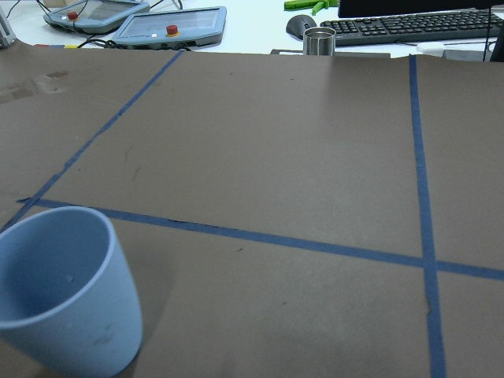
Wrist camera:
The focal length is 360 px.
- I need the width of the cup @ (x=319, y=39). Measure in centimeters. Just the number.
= 5.5
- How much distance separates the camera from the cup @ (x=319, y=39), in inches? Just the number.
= 24.8
